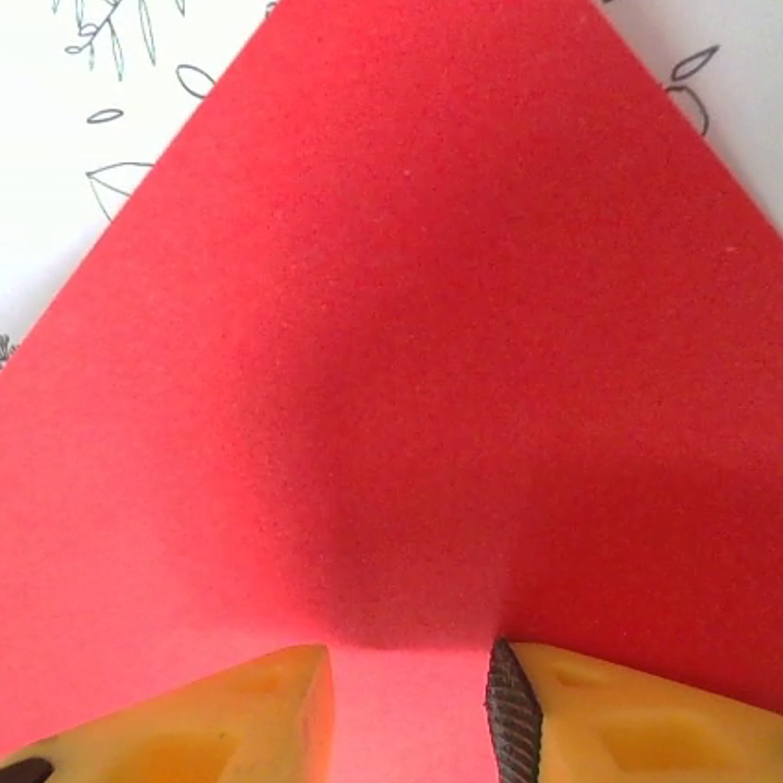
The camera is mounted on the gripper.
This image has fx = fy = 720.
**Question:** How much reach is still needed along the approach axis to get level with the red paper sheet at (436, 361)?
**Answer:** 5 mm

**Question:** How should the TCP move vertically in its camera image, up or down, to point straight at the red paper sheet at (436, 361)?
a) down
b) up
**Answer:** b)

